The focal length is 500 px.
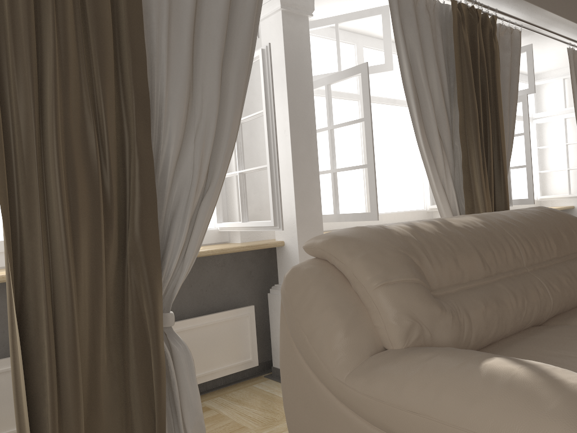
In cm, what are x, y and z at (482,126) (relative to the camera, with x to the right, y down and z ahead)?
(128, -60, 329)

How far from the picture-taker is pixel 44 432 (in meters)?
1.56

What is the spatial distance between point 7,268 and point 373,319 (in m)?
1.14

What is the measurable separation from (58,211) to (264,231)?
1.63 metres

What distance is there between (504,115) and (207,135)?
2444 millimetres

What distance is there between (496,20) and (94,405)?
132 inches

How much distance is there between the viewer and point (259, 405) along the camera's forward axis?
253 centimetres

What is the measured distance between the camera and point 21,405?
1545 mm

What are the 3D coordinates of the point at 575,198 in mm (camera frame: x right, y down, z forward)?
(3113, -193, 5430)

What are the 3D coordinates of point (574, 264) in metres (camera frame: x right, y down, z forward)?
(1.30, 0.22, 2.28)

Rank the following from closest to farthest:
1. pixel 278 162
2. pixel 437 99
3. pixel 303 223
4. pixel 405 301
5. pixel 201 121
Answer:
1. pixel 405 301
2. pixel 201 121
3. pixel 278 162
4. pixel 303 223
5. pixel 437 99

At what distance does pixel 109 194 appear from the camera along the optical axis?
172cm

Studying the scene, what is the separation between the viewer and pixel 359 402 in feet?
4.55

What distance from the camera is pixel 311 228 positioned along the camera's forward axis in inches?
112

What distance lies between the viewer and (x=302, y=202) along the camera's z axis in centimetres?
281

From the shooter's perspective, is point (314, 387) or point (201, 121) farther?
point (201, 121)

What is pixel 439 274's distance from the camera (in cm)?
171

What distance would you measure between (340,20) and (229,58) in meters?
1.40

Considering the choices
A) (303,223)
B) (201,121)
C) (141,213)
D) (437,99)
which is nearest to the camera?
(141,213)

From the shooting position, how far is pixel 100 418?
1.68m

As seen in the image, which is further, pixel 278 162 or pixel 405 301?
pixel 278 162

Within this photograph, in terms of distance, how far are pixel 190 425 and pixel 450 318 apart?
1.09 metres

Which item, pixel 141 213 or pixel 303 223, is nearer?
pixel 141 213
